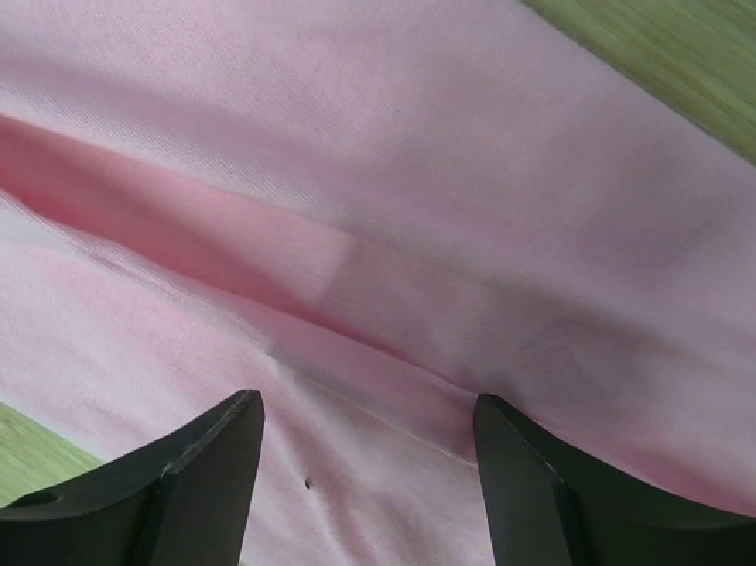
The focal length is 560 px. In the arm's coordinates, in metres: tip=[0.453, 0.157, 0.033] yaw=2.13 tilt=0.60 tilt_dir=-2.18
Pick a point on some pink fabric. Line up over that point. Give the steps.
Pink fabric: at (387, 211)
Going straight down, the gripper lands at: (371, 395)
Error right in the picture ≈ 0.003 m
Error up in the picture ≈ 0.050 m
Picture right, in the arm's axes = (cos(yaw), sin(yaw)) = (cos(2.13), sin(2.13)) = (-0.531, 0.848)
Picture up, in the arm's axes = (-sin(yaw), cos(yaw)) = (-0.848, -0.531)
Move = error right * picture right + error up * picture up = 0.003 * (-0.531, 0.848) + 0.050 * (-0.848, -0.531) = (-0.044, -0.024) m
Goal = tip + move = (0.453, 0.157) + (-0.044, -0.024) = (0.409, 0.133) m
Length of the move = sqrt((-0.044)^2 + (-0.024)^2) = 0.050 m
Lined up to begin with (within 0.02 m)? 0.050 >= 0.02, so no
